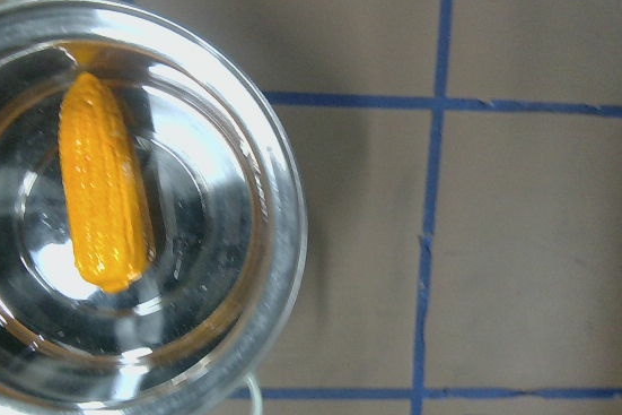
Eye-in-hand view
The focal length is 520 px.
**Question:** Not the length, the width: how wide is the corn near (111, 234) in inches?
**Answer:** 1.8 inches.

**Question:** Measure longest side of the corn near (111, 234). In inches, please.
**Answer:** 5.3 inches.

